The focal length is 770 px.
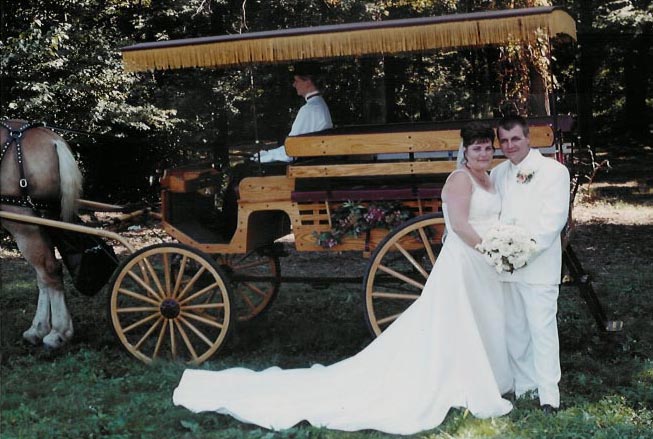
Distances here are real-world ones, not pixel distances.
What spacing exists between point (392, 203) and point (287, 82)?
7359mm

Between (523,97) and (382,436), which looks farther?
(523,97)

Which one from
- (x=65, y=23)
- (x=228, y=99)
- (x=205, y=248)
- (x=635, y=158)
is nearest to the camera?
(x=205, y=248)

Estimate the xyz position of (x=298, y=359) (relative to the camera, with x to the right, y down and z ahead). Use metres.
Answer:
(-0.21, 1.06, 5.84)

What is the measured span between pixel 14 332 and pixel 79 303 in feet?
4.19

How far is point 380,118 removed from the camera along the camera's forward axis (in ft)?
39.1

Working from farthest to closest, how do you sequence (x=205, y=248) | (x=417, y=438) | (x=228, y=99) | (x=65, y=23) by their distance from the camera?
(x=228, y=99) > (x=65, y=23) > (x=205, y=248) > (x=417, y=438)

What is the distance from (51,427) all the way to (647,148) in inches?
782

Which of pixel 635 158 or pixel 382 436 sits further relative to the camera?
pixel 635 158

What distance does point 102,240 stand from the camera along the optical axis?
6371 mm

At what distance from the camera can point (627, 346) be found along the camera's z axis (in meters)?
5.77

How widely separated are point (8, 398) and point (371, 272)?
2.58 meters

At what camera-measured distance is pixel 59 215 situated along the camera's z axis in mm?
6520

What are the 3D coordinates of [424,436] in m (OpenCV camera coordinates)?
(0.55, 1.21, 4.29)

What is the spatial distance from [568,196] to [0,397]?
3926 millimetres

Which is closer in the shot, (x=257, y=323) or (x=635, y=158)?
(x=257, y=323)

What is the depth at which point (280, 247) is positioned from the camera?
22.5ft

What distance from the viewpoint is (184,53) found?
5652mm

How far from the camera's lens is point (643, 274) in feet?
27.7

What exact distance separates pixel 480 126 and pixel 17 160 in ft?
12.4

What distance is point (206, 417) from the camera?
4.72m

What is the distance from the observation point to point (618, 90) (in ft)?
78.3

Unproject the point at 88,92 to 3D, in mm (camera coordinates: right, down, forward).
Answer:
(-3567, -1903, 11516)
